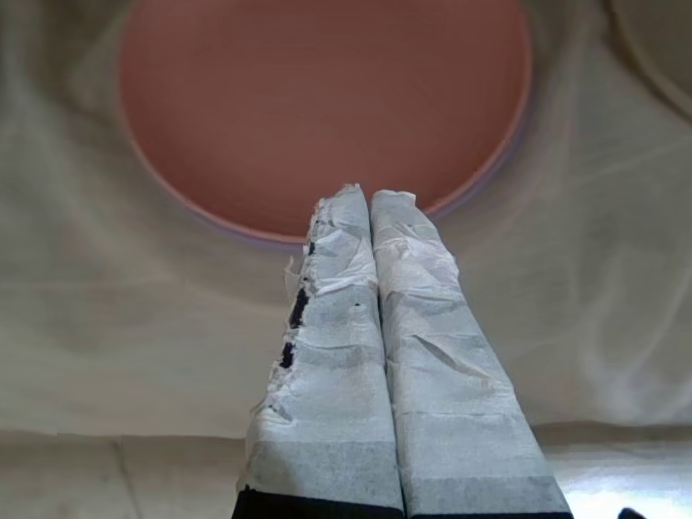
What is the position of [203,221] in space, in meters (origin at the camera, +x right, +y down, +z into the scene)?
(-0.067, -0.018, 0.304)

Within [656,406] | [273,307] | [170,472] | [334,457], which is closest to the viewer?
[334,457]

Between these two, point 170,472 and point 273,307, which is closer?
point 273,307

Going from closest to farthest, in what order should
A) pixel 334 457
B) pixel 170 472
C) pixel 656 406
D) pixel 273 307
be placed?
pixel 334 457 < pixel 273 307 < pixel 656 406 < pixel 170 472

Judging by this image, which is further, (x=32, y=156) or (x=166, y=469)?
(x=166, y=469)

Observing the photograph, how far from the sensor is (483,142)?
11.97 inches

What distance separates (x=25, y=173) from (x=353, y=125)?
0.17m

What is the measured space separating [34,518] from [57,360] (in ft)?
1.68

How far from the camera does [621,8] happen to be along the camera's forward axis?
13.34 inches

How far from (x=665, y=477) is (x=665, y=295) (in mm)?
465

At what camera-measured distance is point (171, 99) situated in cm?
32.3

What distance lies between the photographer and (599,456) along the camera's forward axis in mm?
727

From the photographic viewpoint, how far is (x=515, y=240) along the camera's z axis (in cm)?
30.3

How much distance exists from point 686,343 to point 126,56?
0.33m

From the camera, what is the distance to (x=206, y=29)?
1.127 feet

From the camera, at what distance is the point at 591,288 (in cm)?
31.5

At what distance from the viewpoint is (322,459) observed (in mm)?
72

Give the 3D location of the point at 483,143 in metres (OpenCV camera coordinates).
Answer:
(0.063, -0.054, 0.303)

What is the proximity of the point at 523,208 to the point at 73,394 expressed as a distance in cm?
26.8

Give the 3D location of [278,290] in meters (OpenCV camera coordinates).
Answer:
(-0.031, 0.014, 0.295)

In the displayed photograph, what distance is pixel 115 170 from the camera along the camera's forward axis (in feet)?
1.04

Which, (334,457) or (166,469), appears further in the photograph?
(166,469)

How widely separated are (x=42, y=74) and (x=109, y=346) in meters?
0.15
